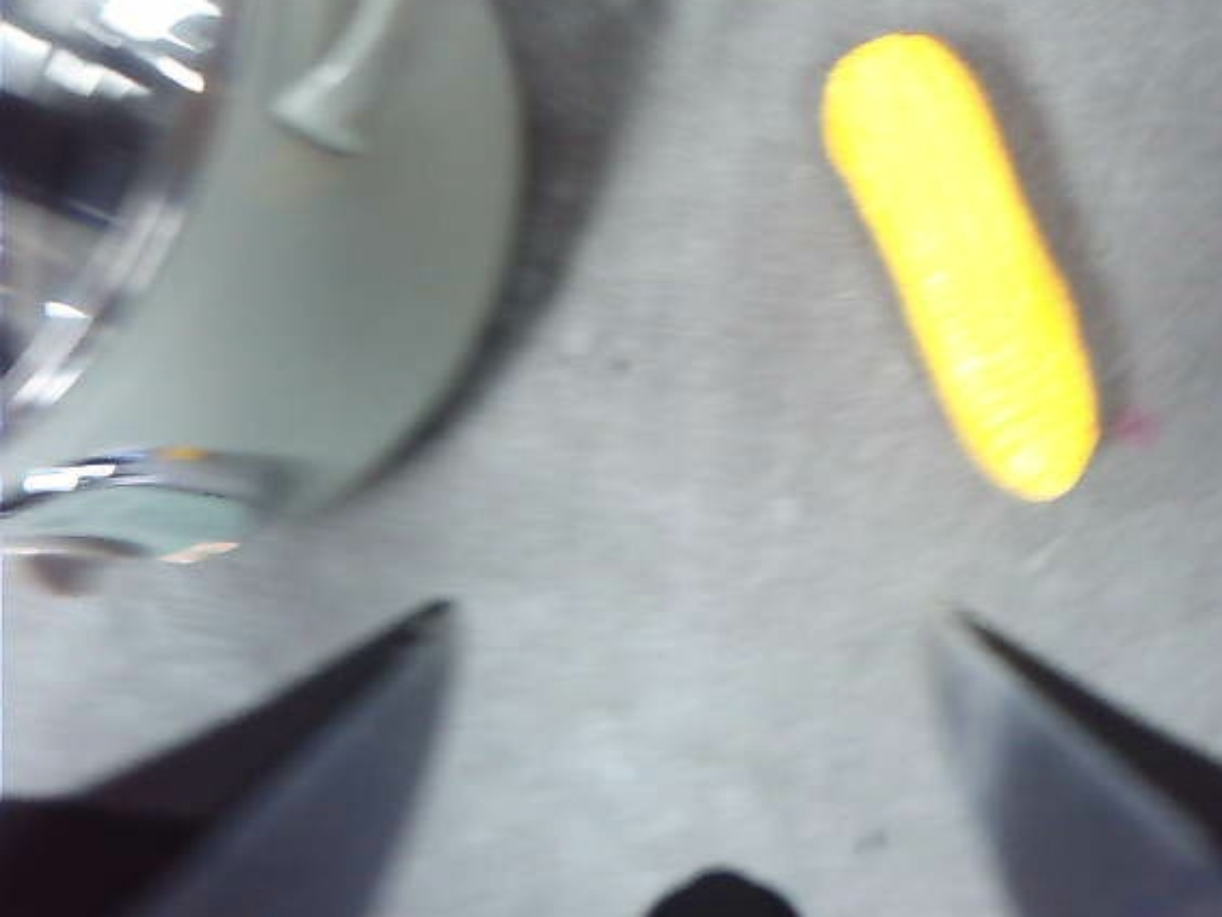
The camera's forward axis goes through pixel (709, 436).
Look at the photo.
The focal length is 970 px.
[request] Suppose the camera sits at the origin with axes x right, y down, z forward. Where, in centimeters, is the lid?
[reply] -19.3, -14.0, 31.8
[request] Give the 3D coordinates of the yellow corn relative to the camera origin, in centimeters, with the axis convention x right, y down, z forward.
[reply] 5.6, -7.8, 26.4
